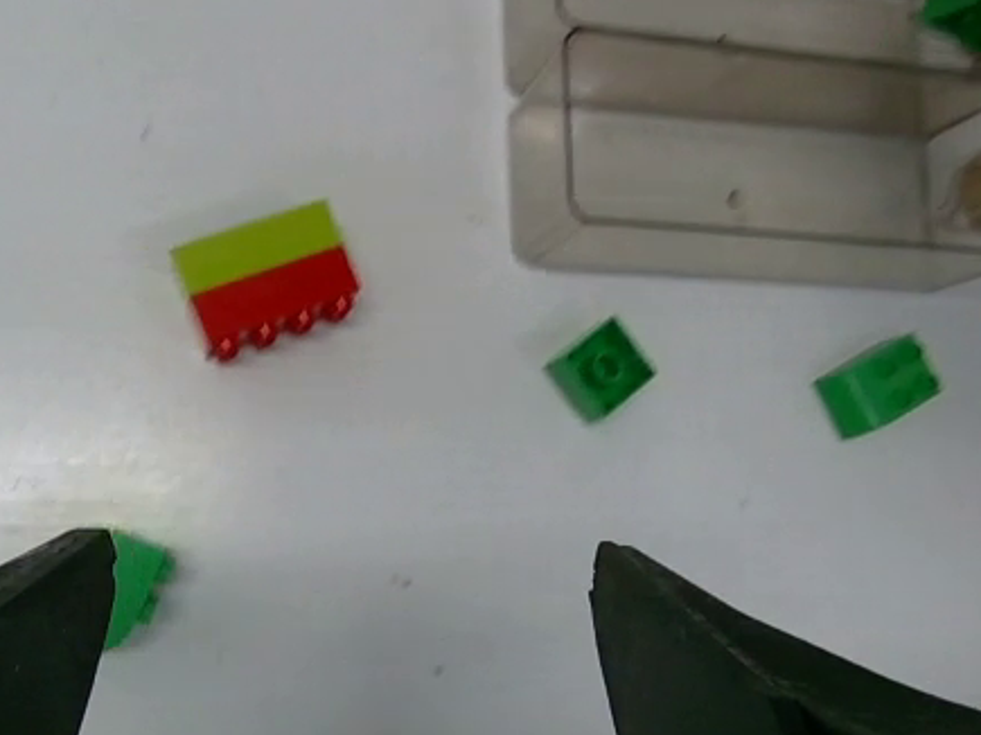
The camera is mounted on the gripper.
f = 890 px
Suppose the arm on whichever side of the frame is closer handles the yellow-green brick near [289, 235]. Is that the left-side arm? yes
If the green brick near [601, 370] were nudged slightly to the right in the image, would the gap between it and the yellow-green brick near [289, 235] in the photo shrink? no
